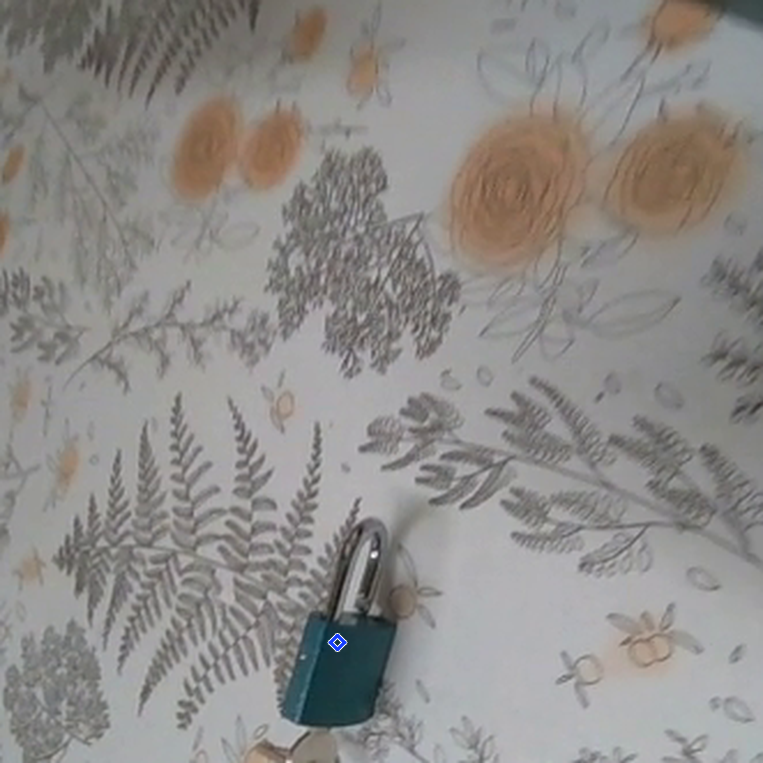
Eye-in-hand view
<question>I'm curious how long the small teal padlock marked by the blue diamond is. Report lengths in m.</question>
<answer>Roughly 0.049 meters</answer>
